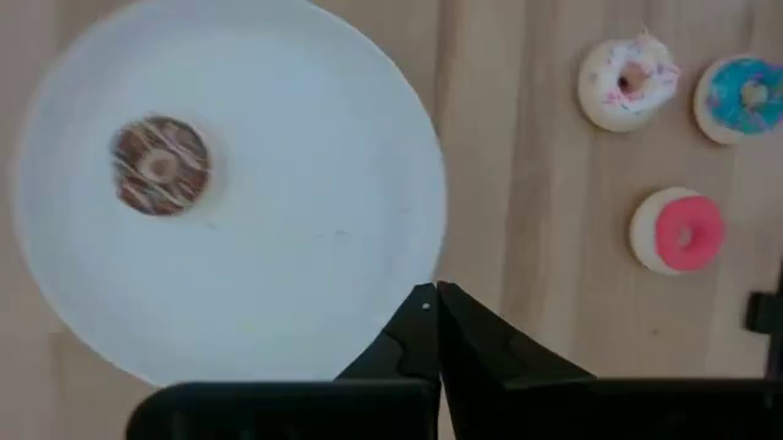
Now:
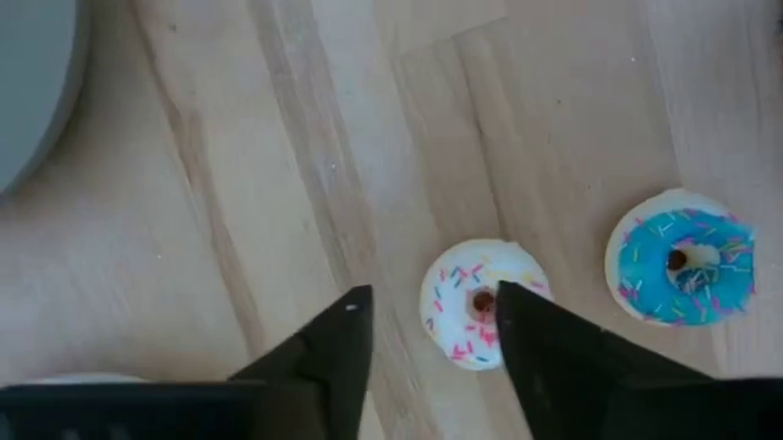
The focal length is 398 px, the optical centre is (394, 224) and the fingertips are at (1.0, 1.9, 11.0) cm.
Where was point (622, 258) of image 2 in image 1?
[717, 77]
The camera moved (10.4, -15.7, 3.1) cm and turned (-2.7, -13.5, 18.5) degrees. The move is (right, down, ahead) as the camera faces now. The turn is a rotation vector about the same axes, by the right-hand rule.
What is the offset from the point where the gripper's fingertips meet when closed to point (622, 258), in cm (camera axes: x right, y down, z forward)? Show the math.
Match in image 1: (717, 77)
Lens distortion: small
Corrected for the turn = (717, 77) rotated by (2.7, 13.5, -18.5) degrees = (830, -127)
Parallax in y = -127 - 258 = -385 px
Pixels from centre = -127 - 224 = -351 px
Depth = (focal length * move down - pixels from centre * move ahead) / parallax = (398 * (-15.7) - (-351) * 3.1) / (-385) = (-6248.6 - (-1088.1)) / (-385) = -5160.5 / (-385) = 13.4 cm
Right of the camera = (x - centre x) * depth / focal length = (622 - 394) * 13.4 / 398 = 7.7 cm
Down from the camera = (y - centre y) * depth / focal length = (258 - 224) * 13.4 / 398 = 1.1 cm
From the fingertips = (right, down, depth) - fingertips = (7.7, 1.1, 13.4) - (1.0, 1.9, 11.0) = (6.7, -0.8, 2.4) cm
Between the fingers? no
